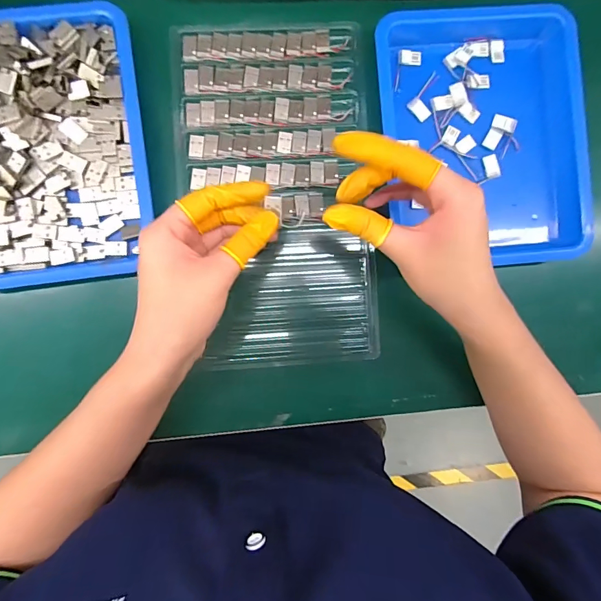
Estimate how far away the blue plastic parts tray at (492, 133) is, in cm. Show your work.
Edges: (495, 6), (495, 266)
True size ≈ 22.4 cm
Apparent size = 266 - 6 = 260 px
Focal length ≈ 390 px
Distance from the camera = focal length × true size / apparent size = 390 × 22.4 / 260 = 33.6 cm
